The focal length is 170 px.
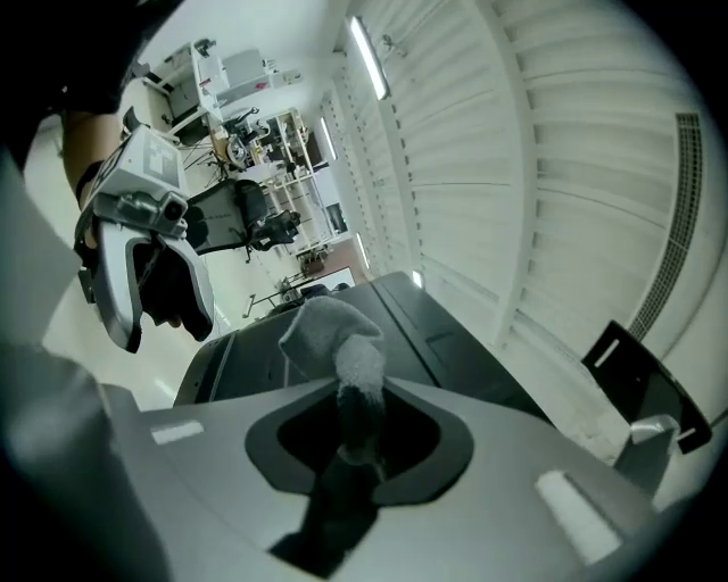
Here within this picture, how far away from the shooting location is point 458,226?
1.729 metres

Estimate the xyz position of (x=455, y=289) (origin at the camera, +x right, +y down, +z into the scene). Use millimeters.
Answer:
(1251, 0, 2219)

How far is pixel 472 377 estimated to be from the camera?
227mm

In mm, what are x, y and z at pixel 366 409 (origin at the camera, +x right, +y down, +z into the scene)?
(1, 70, 88)

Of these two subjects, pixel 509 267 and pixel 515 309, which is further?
pixel 515 309

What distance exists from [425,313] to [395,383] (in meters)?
0.306

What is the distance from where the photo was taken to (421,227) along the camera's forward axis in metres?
2.502

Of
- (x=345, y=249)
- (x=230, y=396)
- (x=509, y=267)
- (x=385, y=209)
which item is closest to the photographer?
(x=230, y=396)

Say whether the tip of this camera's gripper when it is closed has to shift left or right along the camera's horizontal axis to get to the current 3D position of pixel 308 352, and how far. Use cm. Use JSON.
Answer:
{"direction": "left", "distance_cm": 3.5}

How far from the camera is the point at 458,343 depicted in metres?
0.290

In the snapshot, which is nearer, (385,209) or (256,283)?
(256,283)

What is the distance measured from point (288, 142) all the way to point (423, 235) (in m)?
4.705

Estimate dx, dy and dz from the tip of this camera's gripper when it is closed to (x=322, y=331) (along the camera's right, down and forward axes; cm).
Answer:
(-2.5, -2.2, 1.7)

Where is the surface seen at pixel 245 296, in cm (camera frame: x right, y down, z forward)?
(-190.4, 10.8, 239.7)

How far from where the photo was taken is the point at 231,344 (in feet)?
1.377

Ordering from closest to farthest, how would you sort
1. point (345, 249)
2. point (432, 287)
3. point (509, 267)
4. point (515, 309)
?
point (509, 267)
point (515, 309)
point (432, 287)
point (345, 249)

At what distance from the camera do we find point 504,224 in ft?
3.821

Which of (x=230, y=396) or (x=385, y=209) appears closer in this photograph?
(x=230, y=396)

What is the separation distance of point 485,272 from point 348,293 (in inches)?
67.71

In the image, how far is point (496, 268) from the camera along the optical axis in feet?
4.670

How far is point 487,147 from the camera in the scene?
3.167ft

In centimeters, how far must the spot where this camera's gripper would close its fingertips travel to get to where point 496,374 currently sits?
26.7

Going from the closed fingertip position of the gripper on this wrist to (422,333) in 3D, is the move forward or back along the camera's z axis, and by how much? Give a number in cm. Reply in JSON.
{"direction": "forward", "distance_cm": 21.3}

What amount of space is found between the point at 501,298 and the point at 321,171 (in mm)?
5387

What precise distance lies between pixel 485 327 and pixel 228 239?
2620mm

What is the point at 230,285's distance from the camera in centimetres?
209.8

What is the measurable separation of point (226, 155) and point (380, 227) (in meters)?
3.334
